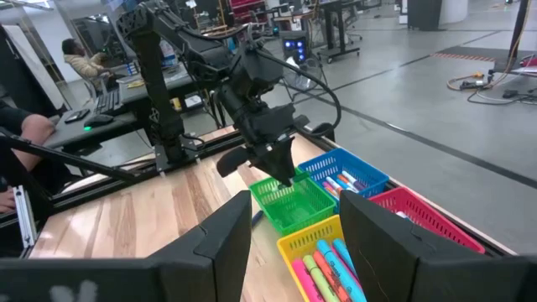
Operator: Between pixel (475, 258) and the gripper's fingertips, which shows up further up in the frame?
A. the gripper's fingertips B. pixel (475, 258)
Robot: A
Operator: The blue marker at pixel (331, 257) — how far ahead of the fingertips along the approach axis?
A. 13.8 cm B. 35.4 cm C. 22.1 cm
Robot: C
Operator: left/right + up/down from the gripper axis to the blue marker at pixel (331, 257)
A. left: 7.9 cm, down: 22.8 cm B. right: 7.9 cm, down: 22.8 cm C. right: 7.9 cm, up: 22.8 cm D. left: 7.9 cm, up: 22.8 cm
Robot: B
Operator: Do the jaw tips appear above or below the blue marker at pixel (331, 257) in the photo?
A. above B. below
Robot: A
